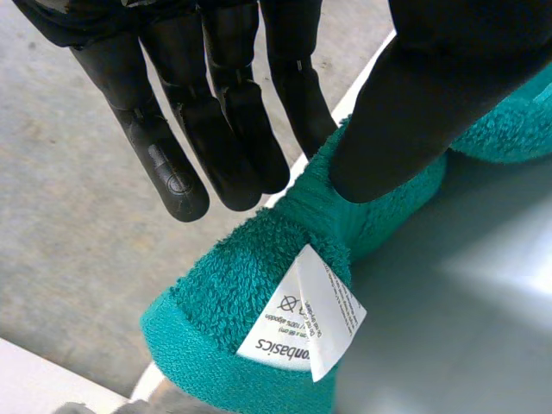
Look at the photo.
> Is the spot at pixel <387, 22> nearer the camera than the spot at pixel <76, 176>, or is it the reverse? Return JSON.
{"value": "spot at pixel <76, 176>"}
> So how far away from us is the spot at pixel <45, 90> in this picture (millimeters)? No need to be exact. Return JSON.
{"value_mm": 573}
> Seen from the camera, which is farther off, the spot at pixel <73, 207> or the spot at pixel <368, 37>? Return JSON.
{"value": "spot at pixel <368, 37>"}
> Would you say the spot at pixel <339, 89> sits under 2000 millimeters away from the camera? Return JSON.
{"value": true}
> The spot at pixel <354, 93> from the spot at pixel <76, 176>, distance (millimeters)? No need to be exact. Return JSON.
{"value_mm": 554}
> the depth at the spot at pixel <354, 93> (millimeters)? No need to be exact. Return JSON.
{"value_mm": 695}
